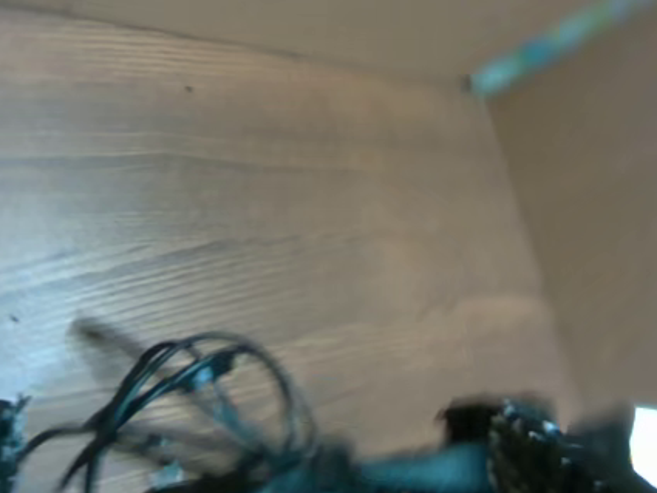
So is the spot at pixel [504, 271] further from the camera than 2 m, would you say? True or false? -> false
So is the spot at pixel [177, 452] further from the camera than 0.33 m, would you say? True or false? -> true
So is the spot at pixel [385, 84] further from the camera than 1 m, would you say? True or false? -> false
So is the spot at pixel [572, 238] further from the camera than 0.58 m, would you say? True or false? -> true
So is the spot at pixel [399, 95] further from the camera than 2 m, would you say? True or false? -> false
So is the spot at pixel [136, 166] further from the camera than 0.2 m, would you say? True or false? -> true
